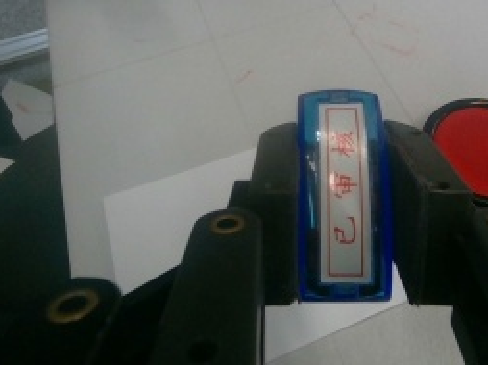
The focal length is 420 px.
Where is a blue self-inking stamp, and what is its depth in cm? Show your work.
Position in the image: (344, 196)
Edges: (344, 91), (344, 300)
Apparent size = 300 - 91 = 209 px
Physical size: about 4.4 cm
Distance = focal length * physical size / apparent size = 420 * 4.4 / 209 = 8.8 cm
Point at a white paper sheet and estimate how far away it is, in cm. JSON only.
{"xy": [154, 210], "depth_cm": 22.2}
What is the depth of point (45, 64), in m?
1.154
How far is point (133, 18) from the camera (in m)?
0.299
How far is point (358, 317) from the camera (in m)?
0.192
